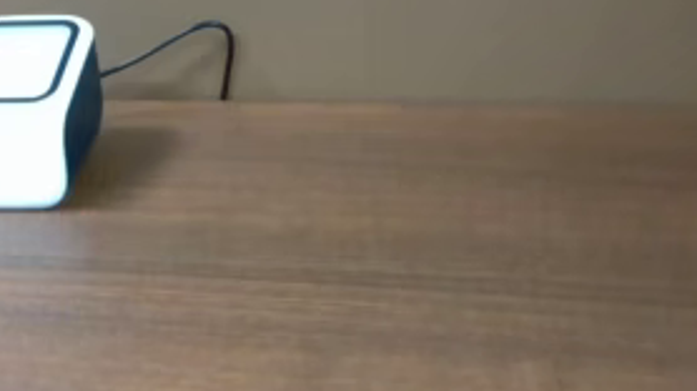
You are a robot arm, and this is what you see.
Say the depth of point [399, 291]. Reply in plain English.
Its depth is about 42.2 cm.
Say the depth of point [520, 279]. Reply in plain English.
Its depth is about 43.0 cm.
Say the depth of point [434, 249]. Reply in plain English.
Its depth is about 45.4 cm.
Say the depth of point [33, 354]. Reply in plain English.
Its depth is about 38.2 cm.
